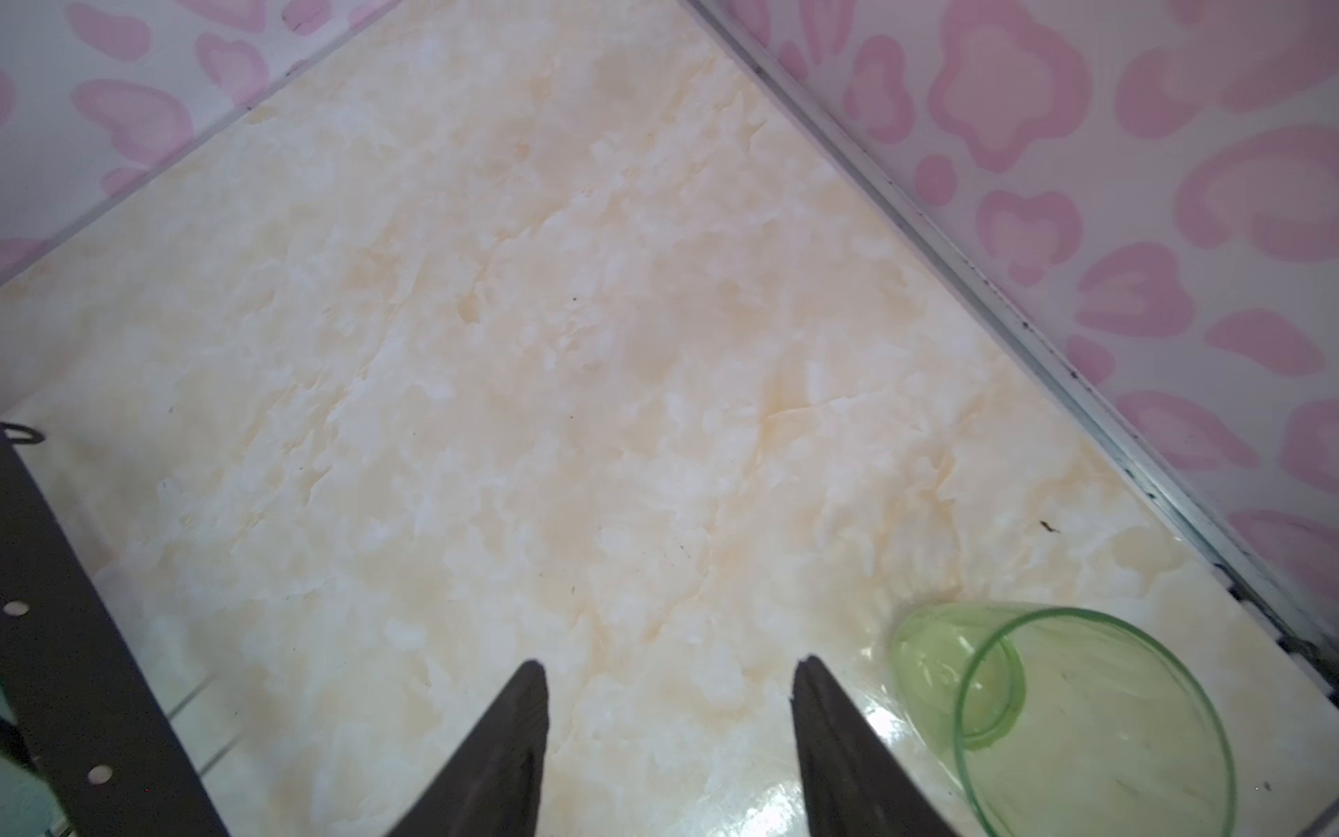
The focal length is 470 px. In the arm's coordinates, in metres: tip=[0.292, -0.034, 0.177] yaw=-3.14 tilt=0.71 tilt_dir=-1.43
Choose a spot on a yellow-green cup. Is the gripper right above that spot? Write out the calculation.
Yellow-green cup: pixel (1029, 664)
Spot straight below the gripper: (698, 595)
Gap right in the image ≈ 0.166 m
Gap up in the image ≈ -0.030 m
Image right, in the arm's axes = (cos(yaw), sin(yaw)) = (cos(-3.14), sin(-3.14)) = (-1.000, -0.002)
Image up, in the arm's axes = (-sin(yaw), cos(yaw)) = (0.002, -1.000)
Move = gap right × image right + gap up × image up = 0.166 × (-1.000, -0.002) + (-0.030) × (0.002, -1.000) = (-0.166, 0.030) m
Target = tip + move = (0.292, -0.034) + (-0.166, 0.030) = (0.126, -0.004) m
Length of the move = √((-0.166)² + 0.030²) = 0.169 m
Lined up (within 0.02 m)? 0.169 ≥ 0.02, so no
